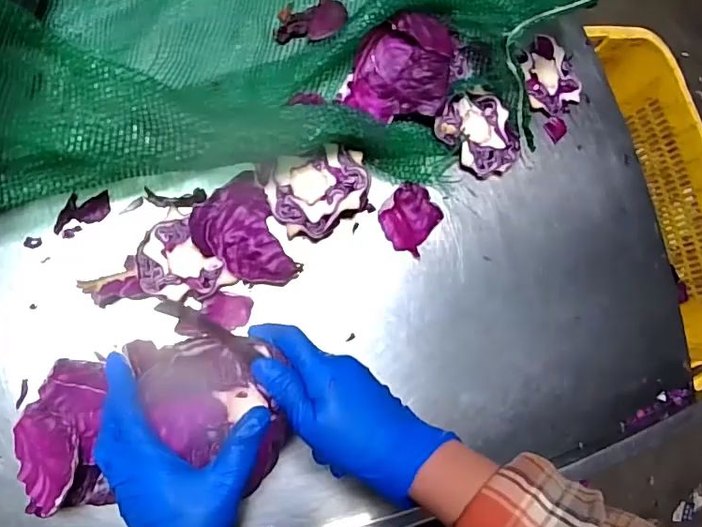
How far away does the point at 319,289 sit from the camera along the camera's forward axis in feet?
1.594

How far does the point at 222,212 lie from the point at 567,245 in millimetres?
328

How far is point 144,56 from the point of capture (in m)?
0.439

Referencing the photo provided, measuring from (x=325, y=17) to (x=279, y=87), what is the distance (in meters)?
0.099

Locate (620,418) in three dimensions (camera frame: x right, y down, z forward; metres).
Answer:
(0.278, 0.145, 0.525)

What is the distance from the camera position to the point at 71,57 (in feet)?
1.300

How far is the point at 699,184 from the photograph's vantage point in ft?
2.915

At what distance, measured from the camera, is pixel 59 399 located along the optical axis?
41.1cm

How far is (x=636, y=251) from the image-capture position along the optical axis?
1.836 ft

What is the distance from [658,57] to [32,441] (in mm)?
1087

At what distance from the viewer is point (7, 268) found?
0.436 m

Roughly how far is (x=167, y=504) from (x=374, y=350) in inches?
8.97

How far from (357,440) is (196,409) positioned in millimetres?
103

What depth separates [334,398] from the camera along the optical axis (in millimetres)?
359

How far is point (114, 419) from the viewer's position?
341 mm

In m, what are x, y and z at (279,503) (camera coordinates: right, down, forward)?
(-0.057, 0.204, 0.462)

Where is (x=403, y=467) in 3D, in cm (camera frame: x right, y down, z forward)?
(3.6, 12.7, 35.1)

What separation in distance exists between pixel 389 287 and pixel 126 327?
0.738ft
